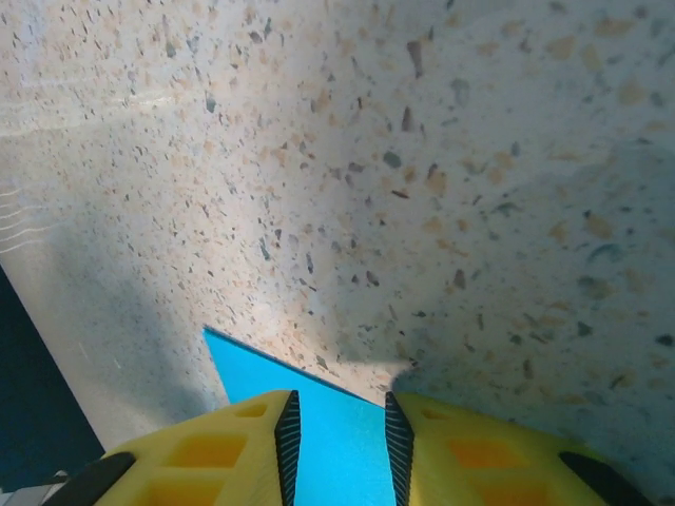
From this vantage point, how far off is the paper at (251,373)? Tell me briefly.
From where the picture was taken, the paper at (251,373) is about 5.4 in away.
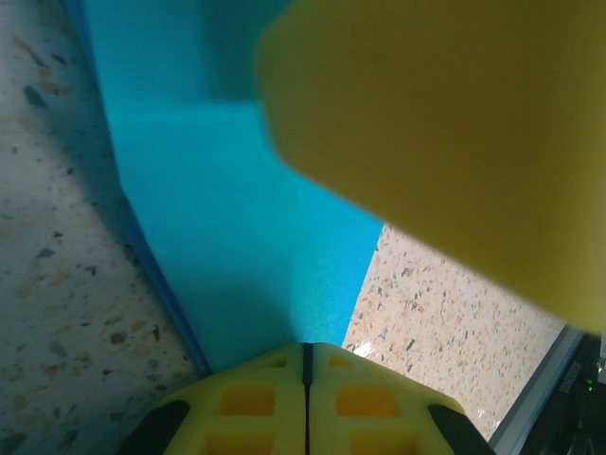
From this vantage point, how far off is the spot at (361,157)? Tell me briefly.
From where the picture was taken, the spot at (361,157) is about 1.4 in away.
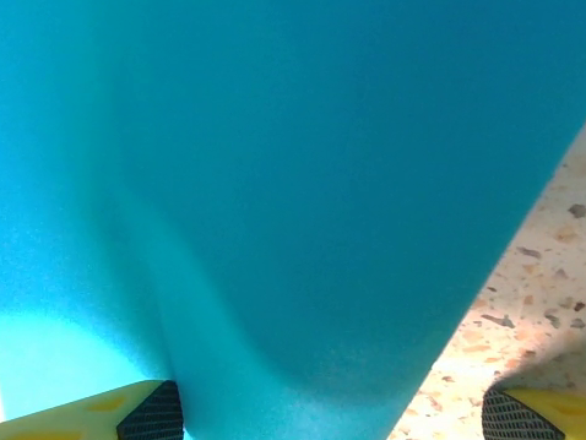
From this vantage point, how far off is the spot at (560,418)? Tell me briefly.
From where the picture was taken, the spot at (560,418) is about 2.6 in away.
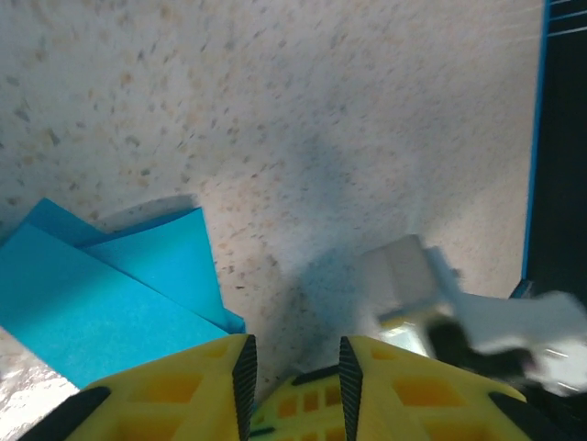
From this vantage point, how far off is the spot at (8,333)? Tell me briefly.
From where the picture was taken, the spot at (8,333) is about 3.9 in away.
